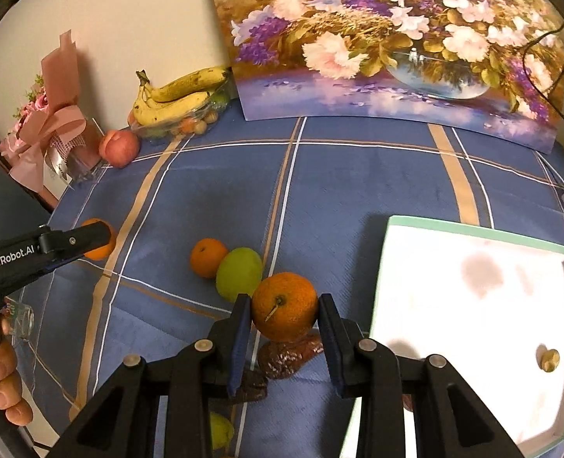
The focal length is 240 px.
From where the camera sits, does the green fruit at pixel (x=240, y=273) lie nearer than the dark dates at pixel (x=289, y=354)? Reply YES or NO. NO.
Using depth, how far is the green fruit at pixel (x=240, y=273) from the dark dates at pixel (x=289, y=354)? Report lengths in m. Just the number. 0.076
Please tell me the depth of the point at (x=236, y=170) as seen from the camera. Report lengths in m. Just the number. 0.298
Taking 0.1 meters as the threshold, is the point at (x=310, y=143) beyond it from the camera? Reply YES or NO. YES.
